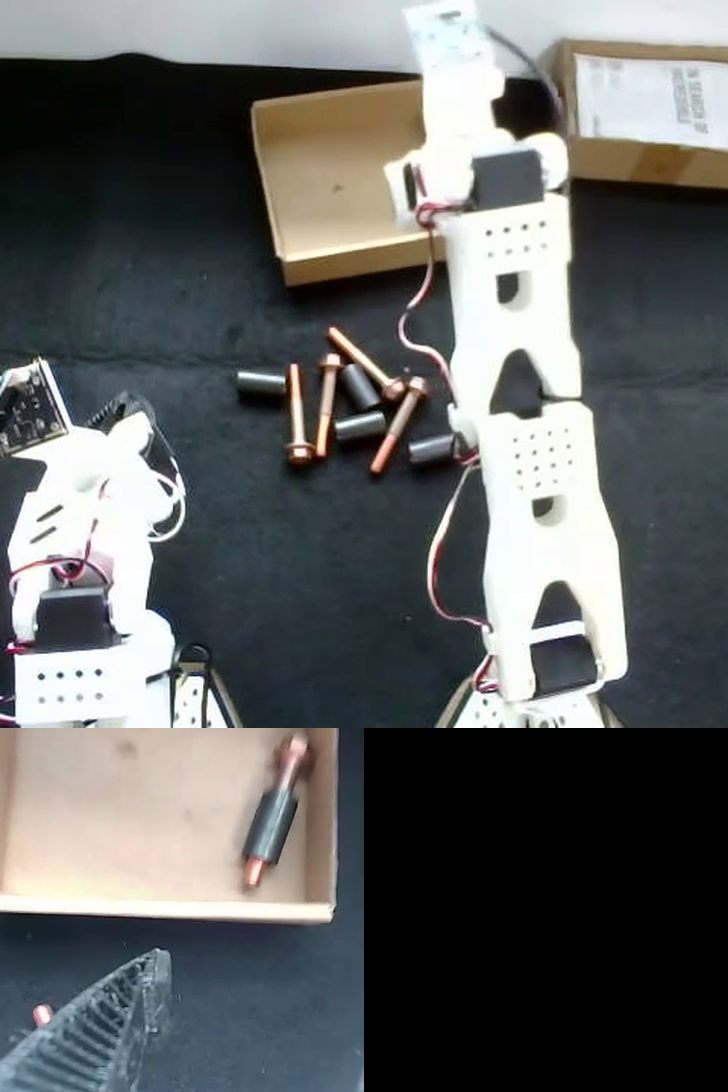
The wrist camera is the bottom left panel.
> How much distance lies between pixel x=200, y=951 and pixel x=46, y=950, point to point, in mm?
78 mm
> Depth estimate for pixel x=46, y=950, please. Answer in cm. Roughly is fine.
26 cm
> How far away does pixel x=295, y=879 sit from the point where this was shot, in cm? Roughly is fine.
25 cm
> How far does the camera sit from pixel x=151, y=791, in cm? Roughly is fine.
26 cm
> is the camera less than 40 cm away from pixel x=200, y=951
yes
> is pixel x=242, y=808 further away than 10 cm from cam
yes
